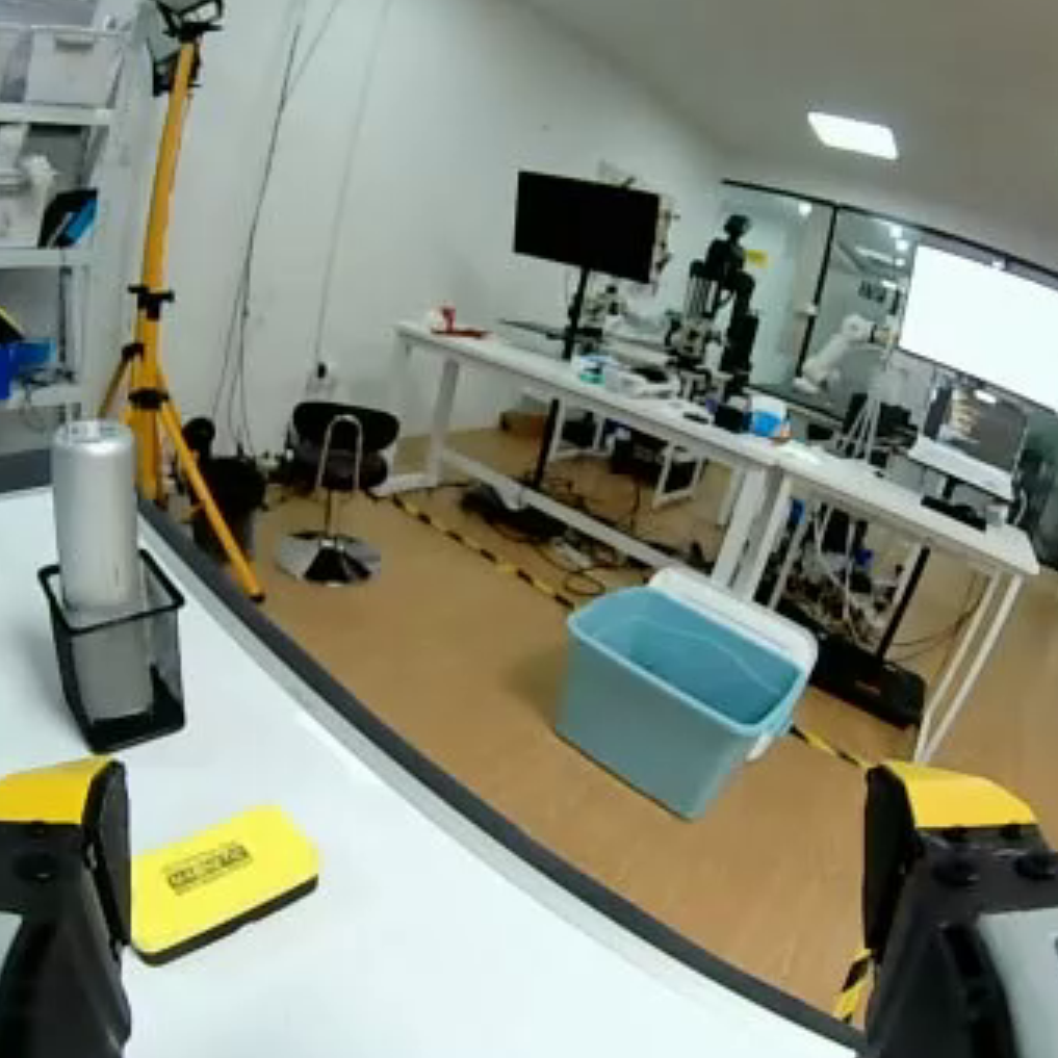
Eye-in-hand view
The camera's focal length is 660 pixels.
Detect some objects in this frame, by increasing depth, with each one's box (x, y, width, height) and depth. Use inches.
1. yellow whiteboard eraser: [131, 805, 187, 159]; 9.5 in
2. black mesh pen holder: [37, 549, 147, 203]; 12.9 in
3. white storage box: [25, 25, 97, 81]; 49.2 in
4. white desk: [752, 443, 287, 319]; 50.0 in
5. light blue plastic bin: [556, 590, 249, 228]; 52.2 in
6. black monitor: [512, 172, 147, 109]; 92.3 in

